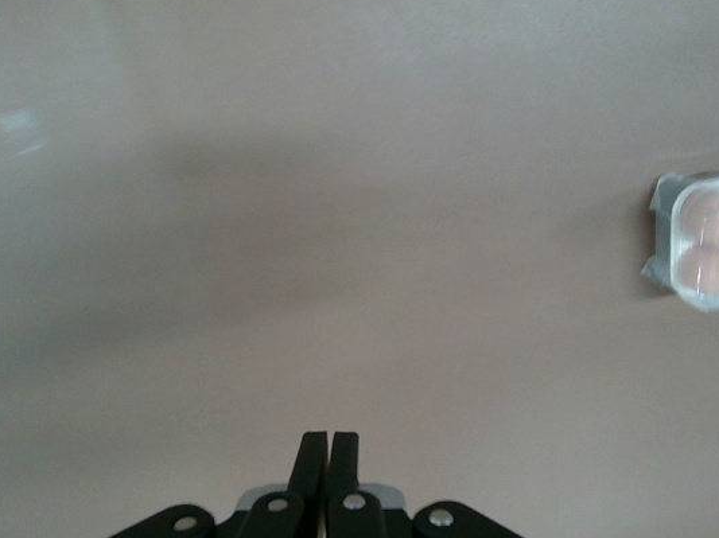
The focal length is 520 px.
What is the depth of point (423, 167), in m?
0.413
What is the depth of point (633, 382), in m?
0.498
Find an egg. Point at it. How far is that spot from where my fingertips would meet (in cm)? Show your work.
Where the fingertips would meet: pixel (330, 462), depth ≈ 16.4 cm
Egg: pixel (707, 269), depth ≈ 41.2 cm
Ahead = object depth − fingertip depth = 41.2 − 16.4 = 24.8 cm
Right of the fingertips ≈ 28.4 cm
Down from the fingertips ≈ -5.9 cm
Total distance = √(ahead² + right² + down²) = √(24.8² + 28.4² + (-5.9)²) = 38.2 cm
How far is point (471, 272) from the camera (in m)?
0.447
